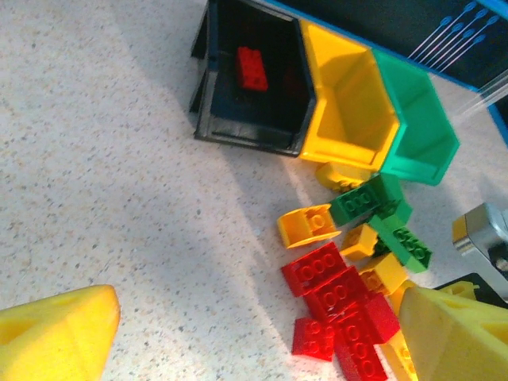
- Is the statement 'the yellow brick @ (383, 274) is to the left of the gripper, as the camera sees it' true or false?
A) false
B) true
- A) false
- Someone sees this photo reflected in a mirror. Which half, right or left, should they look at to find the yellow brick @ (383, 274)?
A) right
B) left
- B) left
